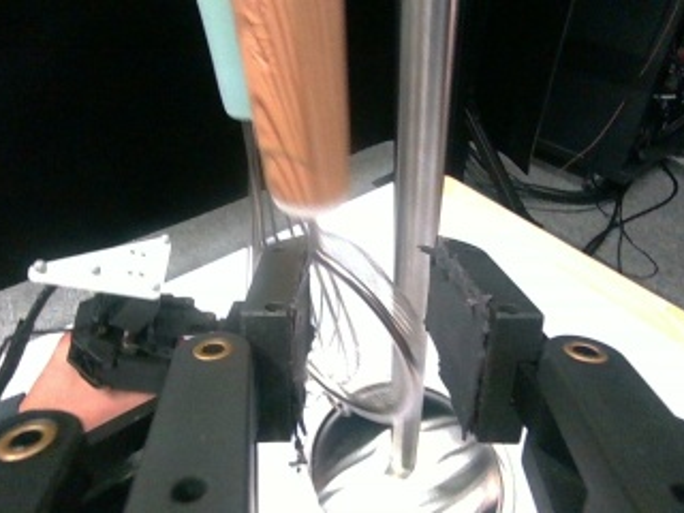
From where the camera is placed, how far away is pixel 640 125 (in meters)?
1.392

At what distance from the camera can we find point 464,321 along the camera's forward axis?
3.27 inches

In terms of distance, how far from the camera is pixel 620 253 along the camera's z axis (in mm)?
1414

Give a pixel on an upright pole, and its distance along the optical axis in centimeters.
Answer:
[422,161], 15.9 centimeters

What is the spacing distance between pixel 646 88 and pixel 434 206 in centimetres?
146.5

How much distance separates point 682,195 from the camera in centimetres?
160.7

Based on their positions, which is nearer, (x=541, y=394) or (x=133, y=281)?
(x=541, y=394)

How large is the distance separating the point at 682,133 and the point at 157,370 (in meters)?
1.987

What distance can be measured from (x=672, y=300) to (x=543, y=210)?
46.6 centimetres

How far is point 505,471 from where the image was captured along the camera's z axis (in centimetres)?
32.2

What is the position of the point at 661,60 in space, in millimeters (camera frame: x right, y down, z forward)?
(842, -516, 1249)

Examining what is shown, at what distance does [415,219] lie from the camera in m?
0.174

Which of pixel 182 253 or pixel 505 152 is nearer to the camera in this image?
pixel 182 253

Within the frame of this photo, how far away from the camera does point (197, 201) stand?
4.370 feet

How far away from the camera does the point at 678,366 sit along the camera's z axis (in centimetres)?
38.1

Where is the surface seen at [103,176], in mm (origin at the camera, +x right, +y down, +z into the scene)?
(-598, -201, 1140)

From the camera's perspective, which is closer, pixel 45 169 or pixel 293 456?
pixel 293 456

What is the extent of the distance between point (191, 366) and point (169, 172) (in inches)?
50.20
